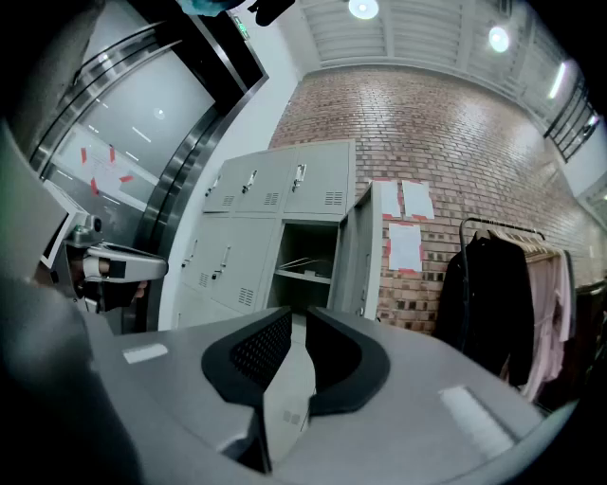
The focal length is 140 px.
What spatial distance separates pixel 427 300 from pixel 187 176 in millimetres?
1575

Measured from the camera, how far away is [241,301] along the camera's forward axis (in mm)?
528

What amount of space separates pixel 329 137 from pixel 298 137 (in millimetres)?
357

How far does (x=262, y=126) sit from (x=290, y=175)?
121.6cm

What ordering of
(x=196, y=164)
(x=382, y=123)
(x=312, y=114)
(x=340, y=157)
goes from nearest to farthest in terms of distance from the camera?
(x=340, y=157) → (x=196, y=164) → (x=382, y=123) → (x=312, y=114)

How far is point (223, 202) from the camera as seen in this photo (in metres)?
0.747

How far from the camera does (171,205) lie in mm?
632

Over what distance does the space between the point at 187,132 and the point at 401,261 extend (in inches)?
64.25

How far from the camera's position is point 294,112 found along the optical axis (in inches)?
63.98

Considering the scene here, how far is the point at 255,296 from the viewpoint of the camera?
0.518 metres

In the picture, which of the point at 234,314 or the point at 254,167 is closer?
the point at 234,314

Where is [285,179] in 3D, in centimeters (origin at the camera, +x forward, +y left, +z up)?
(66.0, 9.0, 28.3)

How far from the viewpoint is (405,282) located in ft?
2.288

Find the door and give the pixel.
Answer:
(363, 257)

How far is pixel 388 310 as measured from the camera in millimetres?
678

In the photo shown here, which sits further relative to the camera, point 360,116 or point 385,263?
point 360,116

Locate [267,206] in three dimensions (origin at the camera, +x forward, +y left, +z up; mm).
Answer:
(638, 163, 143)

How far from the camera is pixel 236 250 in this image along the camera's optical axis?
2.015 feet
